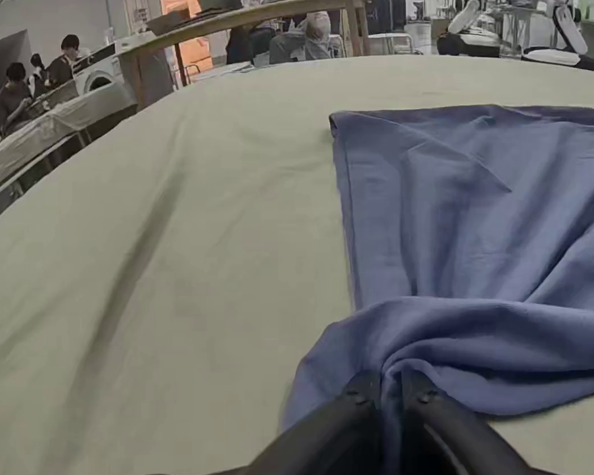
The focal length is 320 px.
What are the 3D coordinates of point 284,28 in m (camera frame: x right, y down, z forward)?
(-0.208, -1.725, 2.370)

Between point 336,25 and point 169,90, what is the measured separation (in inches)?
57.27

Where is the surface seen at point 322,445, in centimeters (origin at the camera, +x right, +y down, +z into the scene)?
(0.3, 5.3, 7.2)

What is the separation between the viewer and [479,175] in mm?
219

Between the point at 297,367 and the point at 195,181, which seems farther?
the point at 195,181

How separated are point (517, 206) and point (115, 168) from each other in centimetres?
53.6

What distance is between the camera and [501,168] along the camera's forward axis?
22.6 centimetres

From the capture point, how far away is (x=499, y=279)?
5.75 inches

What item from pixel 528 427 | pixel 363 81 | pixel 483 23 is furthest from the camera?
pixel 483 23

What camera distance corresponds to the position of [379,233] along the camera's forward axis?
20.1cm

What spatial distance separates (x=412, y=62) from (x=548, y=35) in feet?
10.44

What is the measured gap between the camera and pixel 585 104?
36.0 centimetres

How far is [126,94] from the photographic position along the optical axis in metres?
1.69

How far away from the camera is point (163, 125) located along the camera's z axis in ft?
2.02

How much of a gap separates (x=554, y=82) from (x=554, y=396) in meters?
0.72

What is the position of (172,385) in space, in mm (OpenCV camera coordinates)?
(-68, 74, 152)

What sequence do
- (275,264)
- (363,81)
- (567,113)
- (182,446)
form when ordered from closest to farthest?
(182,446) < (275,264) < (567,113) < (363,81)

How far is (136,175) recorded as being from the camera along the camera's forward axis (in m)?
0.41

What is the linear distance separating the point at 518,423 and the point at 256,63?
2704mm

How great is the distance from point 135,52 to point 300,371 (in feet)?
7.98

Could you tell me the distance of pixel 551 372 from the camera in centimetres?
9.4

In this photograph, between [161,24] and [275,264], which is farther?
[161,24]
